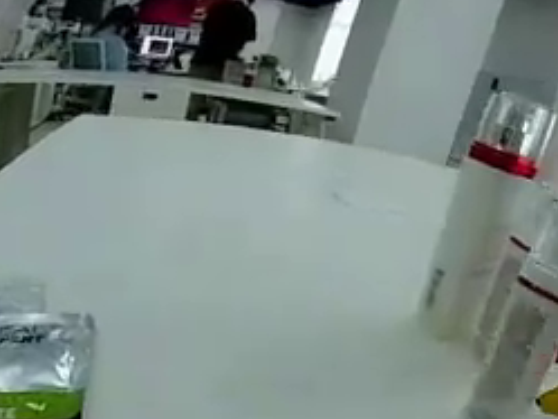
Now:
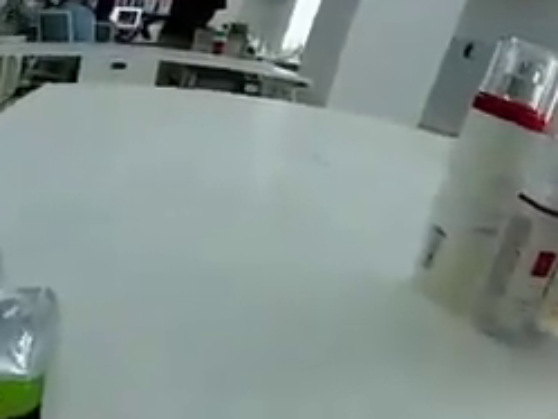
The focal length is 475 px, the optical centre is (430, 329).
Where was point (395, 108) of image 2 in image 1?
[422, 143]
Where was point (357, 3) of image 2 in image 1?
[384, 36]
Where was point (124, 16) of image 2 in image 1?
[155, 46]
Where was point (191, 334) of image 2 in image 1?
[212, 362]
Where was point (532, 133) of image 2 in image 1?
[522, 180]
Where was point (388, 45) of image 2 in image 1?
[415, 79]
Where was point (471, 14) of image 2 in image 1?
[497, 47]
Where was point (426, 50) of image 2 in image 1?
[452, 83]
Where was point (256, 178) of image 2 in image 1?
[278, 217]
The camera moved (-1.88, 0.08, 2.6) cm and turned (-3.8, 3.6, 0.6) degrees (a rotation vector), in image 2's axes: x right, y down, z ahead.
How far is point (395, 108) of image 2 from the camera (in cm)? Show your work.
In image 1: (422, 143)
Lens distortion: too large to triangulate
Depth ≈ 262.7 cm
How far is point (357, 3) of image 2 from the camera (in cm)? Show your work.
In image 1: (384, 36)
Lens distortion: too large to triangulate
Depth ≈ 215.6 cm
